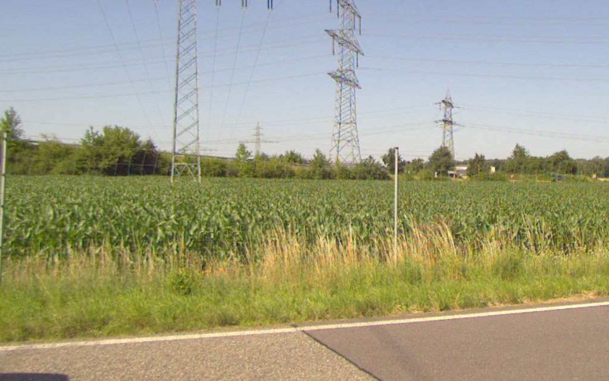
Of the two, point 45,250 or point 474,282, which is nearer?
point 474,282

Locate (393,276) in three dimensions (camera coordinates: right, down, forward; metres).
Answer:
(1.21, 1.12, 7.96)

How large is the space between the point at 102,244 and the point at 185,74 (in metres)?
61.1

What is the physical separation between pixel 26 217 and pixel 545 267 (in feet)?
33.8

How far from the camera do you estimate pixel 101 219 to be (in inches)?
494

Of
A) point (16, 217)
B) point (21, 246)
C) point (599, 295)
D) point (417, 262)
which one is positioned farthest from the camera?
point (16, 217)

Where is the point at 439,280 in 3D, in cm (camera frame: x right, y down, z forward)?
(182, 116, 781)

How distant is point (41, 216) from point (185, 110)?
204ft

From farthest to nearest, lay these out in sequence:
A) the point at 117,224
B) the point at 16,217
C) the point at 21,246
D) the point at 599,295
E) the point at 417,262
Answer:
the point at 16,217, the point at 117,224, the point at 21,246, the point at 417,262, the point at 599,295

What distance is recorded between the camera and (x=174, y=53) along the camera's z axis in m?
73.5

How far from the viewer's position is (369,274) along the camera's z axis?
309 inches

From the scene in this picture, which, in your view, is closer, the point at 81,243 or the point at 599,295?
the point at 599,295

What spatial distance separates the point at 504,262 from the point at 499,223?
425 cm

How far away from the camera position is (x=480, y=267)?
8.49m

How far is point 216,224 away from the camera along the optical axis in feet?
44.2

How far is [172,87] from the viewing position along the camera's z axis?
71366 mm

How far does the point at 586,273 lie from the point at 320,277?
4039 mm

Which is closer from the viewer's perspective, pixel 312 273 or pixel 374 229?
pixel 312 273

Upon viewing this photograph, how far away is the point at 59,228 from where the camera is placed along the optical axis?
1233 cm

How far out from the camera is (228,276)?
7831mm

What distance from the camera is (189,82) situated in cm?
7401

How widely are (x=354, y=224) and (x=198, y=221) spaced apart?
320 centimetres

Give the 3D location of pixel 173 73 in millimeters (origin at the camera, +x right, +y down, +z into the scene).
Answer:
(-15583, -13605, 73561)
